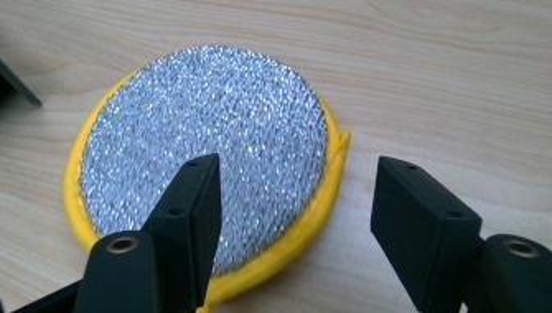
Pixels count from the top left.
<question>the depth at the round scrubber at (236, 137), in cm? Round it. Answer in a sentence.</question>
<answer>I'd say 15 cm.</answer>
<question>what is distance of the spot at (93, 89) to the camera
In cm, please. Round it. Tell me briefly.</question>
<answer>Looks like 20 cm.</answer>
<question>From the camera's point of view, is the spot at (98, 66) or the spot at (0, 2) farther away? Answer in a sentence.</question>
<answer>The spot at (0, 2) is more distant.</answer>
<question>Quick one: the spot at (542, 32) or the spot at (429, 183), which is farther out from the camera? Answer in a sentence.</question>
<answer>The spot at (542, 32) lies farther out.</answer>
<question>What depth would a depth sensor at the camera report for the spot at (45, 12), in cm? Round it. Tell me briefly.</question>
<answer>24 cm from the camera.</answer>
